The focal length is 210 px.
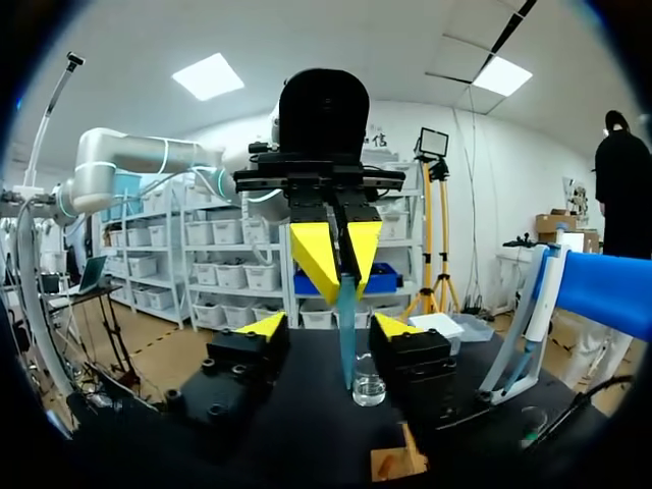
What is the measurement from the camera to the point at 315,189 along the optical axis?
140 mm

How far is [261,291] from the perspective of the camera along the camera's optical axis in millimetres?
1794

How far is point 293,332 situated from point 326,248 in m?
0.588

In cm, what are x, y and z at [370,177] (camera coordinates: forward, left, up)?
(15.7, -3.0, 4.6)

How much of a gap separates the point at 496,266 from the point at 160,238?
402.8 centimetres

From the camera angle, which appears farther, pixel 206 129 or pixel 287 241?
pixel 206 129

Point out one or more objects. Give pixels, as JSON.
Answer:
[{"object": "test tube", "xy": [346, 330]}]

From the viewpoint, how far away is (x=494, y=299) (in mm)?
2012

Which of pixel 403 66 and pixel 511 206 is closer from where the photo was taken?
pixel 403 66

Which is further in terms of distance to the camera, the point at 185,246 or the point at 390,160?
the point at 390,160

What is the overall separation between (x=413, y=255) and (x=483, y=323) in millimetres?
1730

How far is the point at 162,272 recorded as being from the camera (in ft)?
7.967

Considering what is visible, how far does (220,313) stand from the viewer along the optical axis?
6.273 ft

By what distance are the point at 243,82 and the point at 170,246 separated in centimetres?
192.1

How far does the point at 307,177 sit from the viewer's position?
0.142m

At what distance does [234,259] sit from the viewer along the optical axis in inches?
88.92

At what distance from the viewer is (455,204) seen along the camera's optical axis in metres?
2.140

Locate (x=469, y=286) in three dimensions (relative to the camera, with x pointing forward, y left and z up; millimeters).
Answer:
(2122, -1649, -580)
